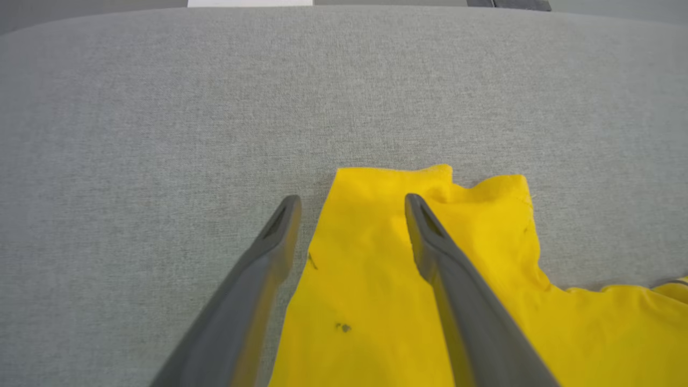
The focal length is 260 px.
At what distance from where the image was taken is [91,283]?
13.3 cm

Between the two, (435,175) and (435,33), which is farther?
(435,33)

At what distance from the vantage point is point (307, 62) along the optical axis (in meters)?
0.180

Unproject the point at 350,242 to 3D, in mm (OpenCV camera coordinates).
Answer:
(4, 32, 142)

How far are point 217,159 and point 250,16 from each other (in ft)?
0.377

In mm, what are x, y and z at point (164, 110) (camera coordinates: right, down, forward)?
(-112, -45, 162)

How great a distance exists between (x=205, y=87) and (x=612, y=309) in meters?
0.280

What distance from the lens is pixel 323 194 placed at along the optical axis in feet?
0.504

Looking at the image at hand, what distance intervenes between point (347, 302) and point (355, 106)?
11.8cm

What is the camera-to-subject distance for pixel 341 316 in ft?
0.425

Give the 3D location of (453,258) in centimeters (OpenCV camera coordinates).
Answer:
(3.2, 2.2, 7.4)

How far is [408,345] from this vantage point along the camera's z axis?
128 millimetres

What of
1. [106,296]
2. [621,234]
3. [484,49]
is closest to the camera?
[106,296]

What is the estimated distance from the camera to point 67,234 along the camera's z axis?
0.139 m

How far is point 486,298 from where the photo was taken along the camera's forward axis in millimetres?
63

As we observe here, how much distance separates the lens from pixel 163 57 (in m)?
0.175

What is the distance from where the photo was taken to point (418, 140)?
6.62 inches

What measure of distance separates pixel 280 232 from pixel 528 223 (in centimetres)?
14.4

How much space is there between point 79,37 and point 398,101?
0.234m

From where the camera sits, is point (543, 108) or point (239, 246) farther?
point (543, 108)

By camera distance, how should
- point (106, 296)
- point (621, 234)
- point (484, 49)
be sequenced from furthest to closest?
1. point (484, 49)
2. point (621, 234)
3. point (106, 296)

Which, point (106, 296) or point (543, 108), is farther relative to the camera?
point (543, 108)

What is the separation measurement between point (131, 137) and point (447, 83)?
0.209 meters
